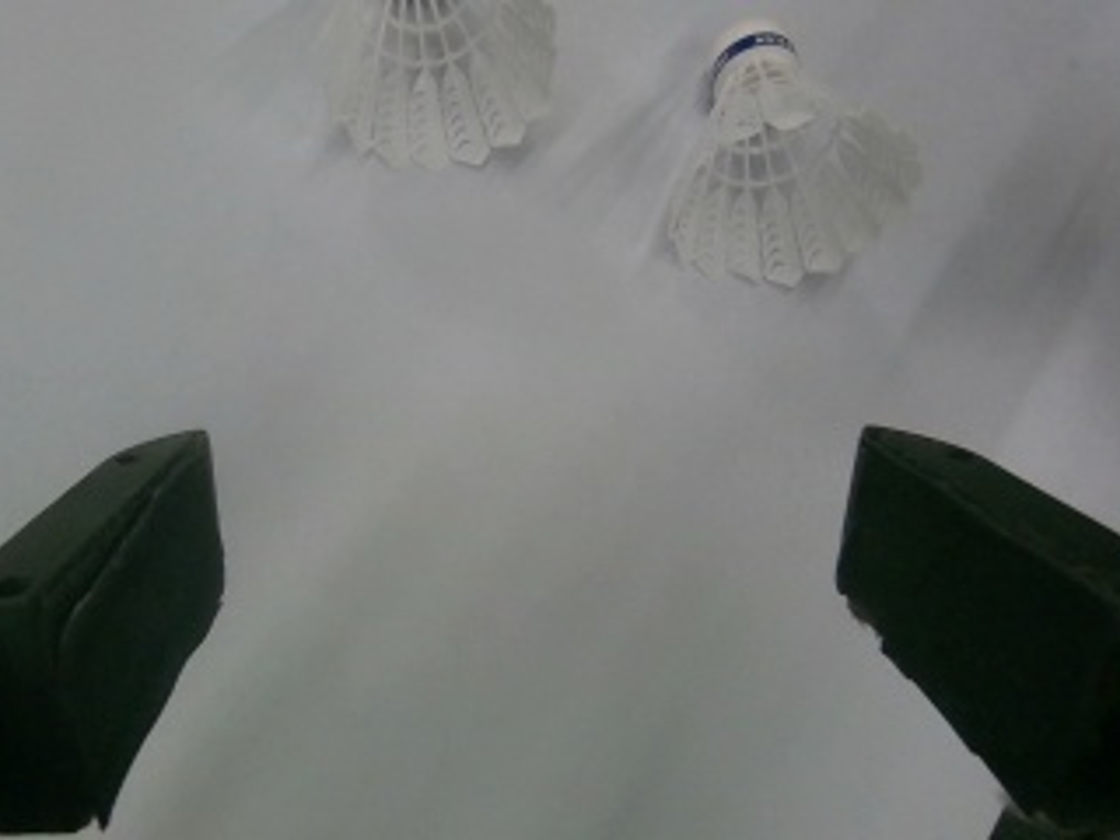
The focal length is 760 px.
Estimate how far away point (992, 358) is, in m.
0.249
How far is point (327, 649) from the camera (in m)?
0.184
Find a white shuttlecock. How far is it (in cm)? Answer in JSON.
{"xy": [442, 61], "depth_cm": 22.3}
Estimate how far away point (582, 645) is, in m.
0.198
